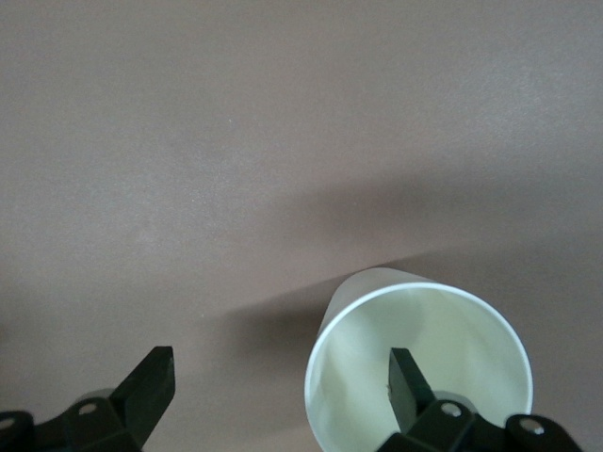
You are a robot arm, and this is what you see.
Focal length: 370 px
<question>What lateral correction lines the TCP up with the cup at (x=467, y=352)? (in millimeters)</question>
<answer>right: 87</answer>
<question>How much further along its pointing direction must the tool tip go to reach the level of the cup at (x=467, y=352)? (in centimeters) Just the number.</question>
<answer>0.8</answer>
